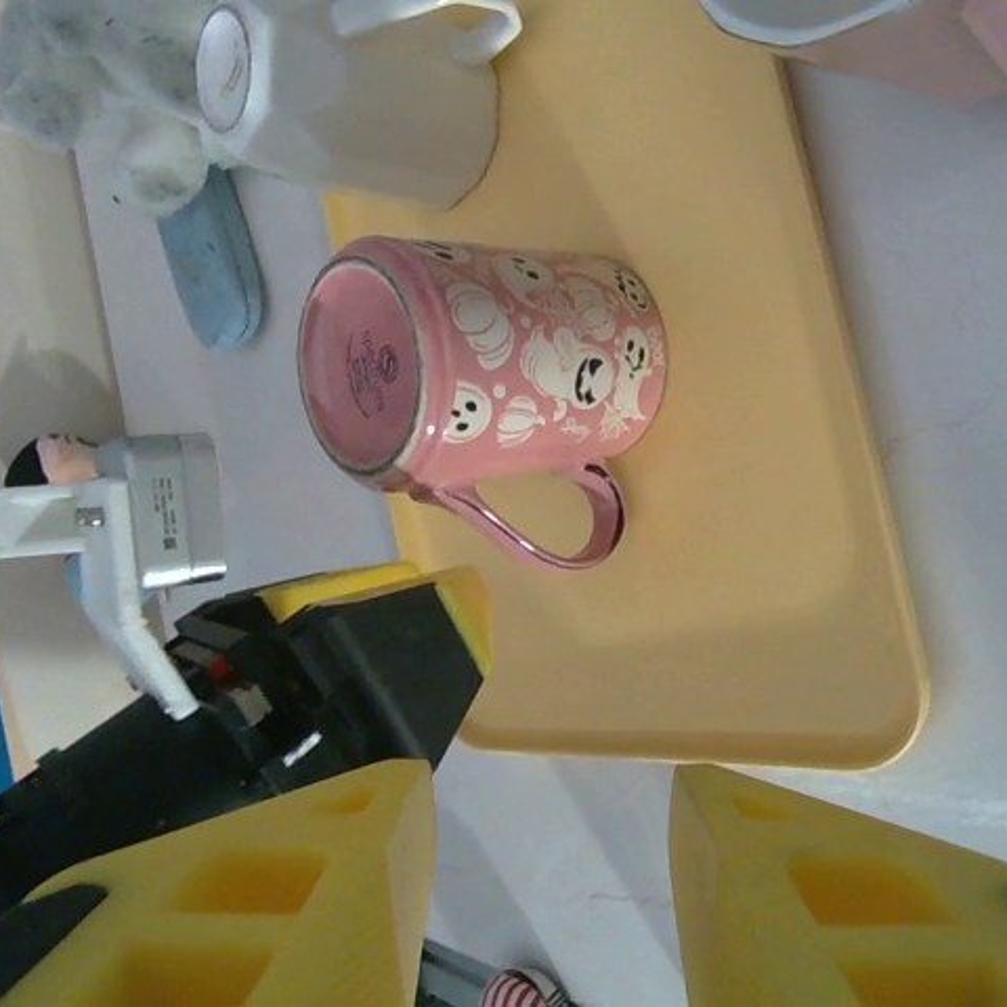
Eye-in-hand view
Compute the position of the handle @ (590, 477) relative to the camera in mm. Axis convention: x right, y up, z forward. [20, 11, 341]
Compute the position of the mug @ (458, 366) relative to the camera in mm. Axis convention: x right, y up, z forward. [-25, 42, 251]
